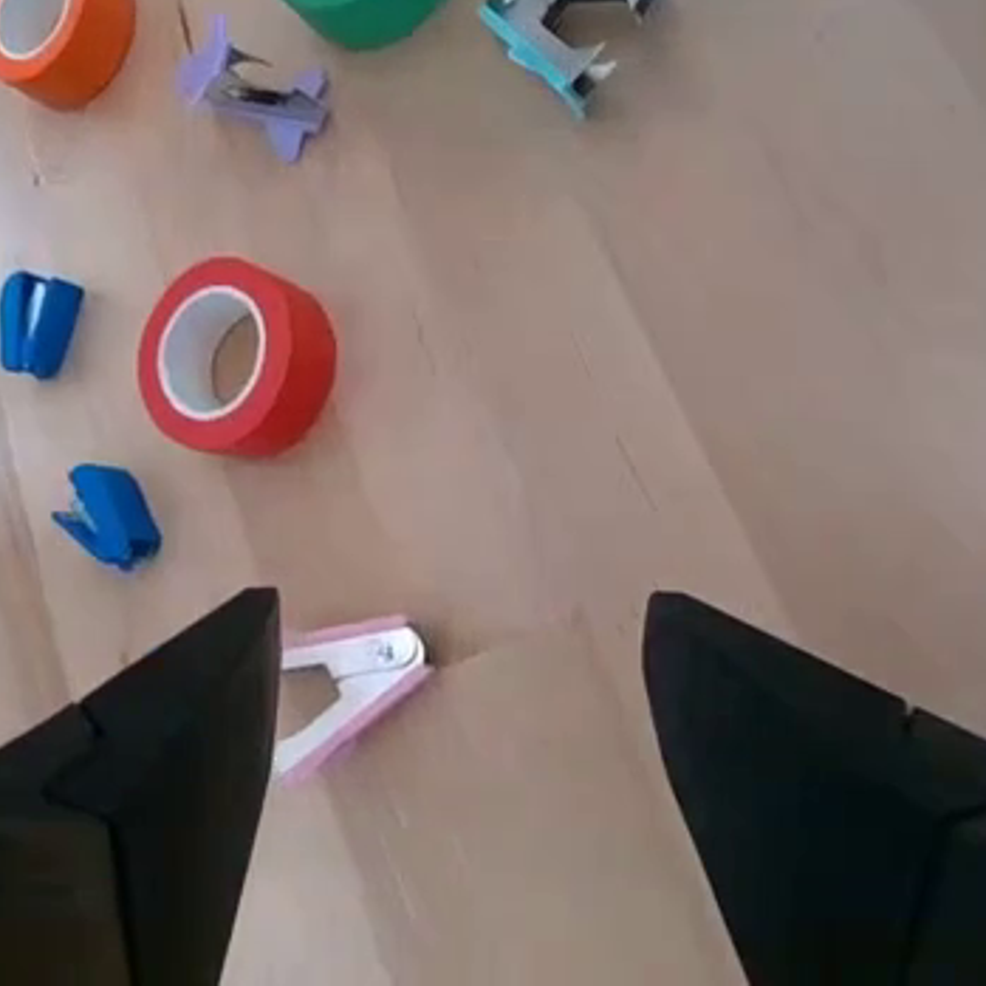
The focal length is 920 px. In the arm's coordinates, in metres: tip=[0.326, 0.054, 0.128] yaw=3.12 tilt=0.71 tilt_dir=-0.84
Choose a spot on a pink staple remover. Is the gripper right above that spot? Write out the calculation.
Pink staple remover: at (348, 687)
Spot straight below the gripper: (717, 616)
Error right in the image ≈ -0.100 m
Error up in the image ≈ -0.021 m
Image right, in the arm's axes = (cos(yaw), sin(yaw)) = (cos(3.12), sin(3.12)) = (-1.000, 0.022)
Image up, in the arm's axes = (-sin(yaw), cos(yaw)) = (-0.022, -1.000)
Move = error right · image right + error up · image up = -0.100 · (-1.000, 0.022) + (-0.021) · (-0.022, -1.000) = (0.100, 0.019) m
Goal = tip + move = (0.326, 0.054) + (0.100, 0.019) = (0.426, 0.073) m
Distance to move = √(0.100² + 0.019²) = 0.102 m
Lined up (within 0.02 m)? 0.102 ≥ 0.02, so no
